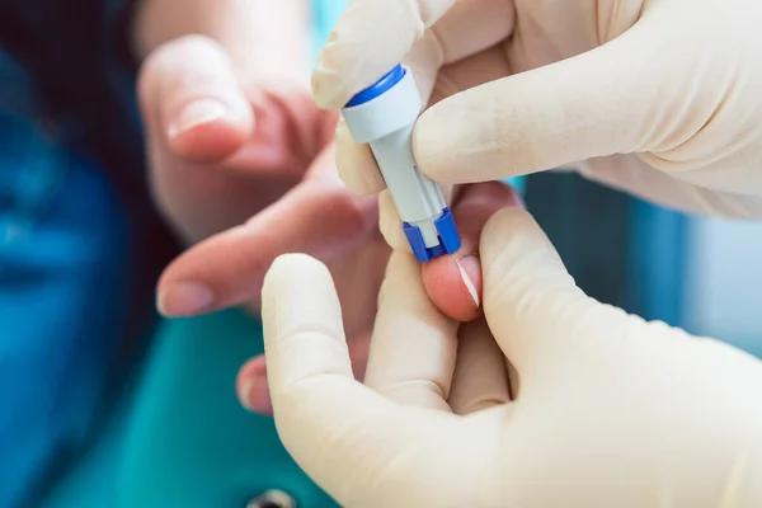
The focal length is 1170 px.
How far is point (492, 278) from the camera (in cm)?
29.6
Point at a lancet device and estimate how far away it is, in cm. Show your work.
Position in the image: (398, 161)
Edge pixels: (375, 83), (438, 255)
Apparent size = √((438 - 375)² + (255 - 83)²) = 183 px
Physical size ≈ 4.5 cm
Distance from the camera = focal length × physical size / apparent size = 1170 × 4.5 / 183 = 28.8 cm
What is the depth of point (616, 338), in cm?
26.6
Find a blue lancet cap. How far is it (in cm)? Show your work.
Position in the image: (379, 86)
Edge pixels: (347, 107), (404, 70)
Apparent size = √((404 - 347)² + (107 - 70)²) = 68 px
Physical size ≈ 1.6 cm
Distance from the camera = focal length × physical size / apparent size = 1170 × 1.6 / 68 = 27.5 cm
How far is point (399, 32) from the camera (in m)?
0.281
